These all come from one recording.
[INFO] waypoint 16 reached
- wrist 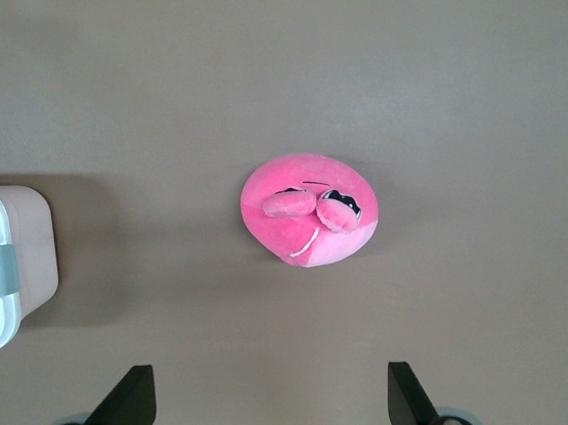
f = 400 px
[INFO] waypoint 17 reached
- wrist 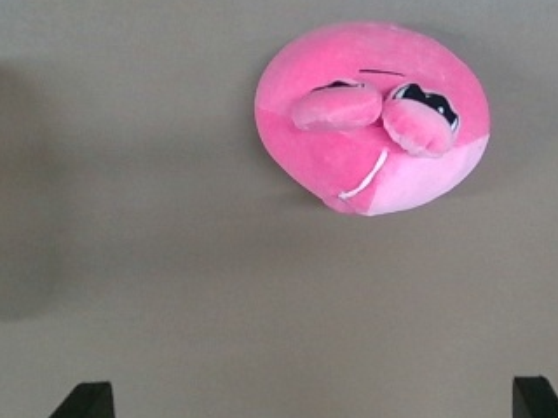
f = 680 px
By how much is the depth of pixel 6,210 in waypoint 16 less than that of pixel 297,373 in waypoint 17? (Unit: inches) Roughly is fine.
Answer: 6 inches
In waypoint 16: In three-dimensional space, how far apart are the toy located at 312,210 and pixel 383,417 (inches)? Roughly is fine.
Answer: 17 inches
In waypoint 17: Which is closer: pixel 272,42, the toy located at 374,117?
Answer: The toy located at 374,117
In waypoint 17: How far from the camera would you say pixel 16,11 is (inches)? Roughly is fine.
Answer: 25 inches
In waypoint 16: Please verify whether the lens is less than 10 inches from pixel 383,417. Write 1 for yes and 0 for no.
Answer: 0
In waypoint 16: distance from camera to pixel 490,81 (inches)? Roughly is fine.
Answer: 23 inches
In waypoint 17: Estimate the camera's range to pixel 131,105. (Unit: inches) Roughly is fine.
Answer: 26 inches
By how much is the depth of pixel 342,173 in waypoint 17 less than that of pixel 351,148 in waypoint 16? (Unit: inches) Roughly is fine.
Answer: 5 inches
